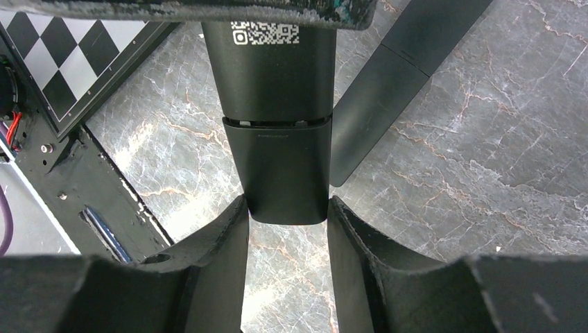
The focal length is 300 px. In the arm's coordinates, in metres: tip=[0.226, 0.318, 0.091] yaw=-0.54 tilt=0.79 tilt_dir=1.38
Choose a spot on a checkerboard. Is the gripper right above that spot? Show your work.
Checkerboard: pixel (74, 52)
Spot straight below the gripper: (289, 201)
Gap right in the image ~ -0.228 m
Gap up in the image ~ 0.100 m
Image right, in the arm's axes = (cos(yaw), sin(yaw)) = (cos(-0.54), sin(-0.54)) = (0.858, -0.514)
Image up, in the arm's axes = (-sin(yaw), cos(yaw)) = (0.514, 0.858)
Move = gap right * image right + gap up * image up = -0.228 * (0.858, -0.514) + 0.100 * (0.514, 0.858) = (-0.144, 0.203) m
Goal = tip + move = (0.226, 0.318) + (-0.144, 0.203) = (0.082, 0.521) m
Length of the move = sqrt((-0.144)**2 + 0.203**2) = 0.249 m
Lined up (within 0.02 m)? 0.249 >= 0.02, so no
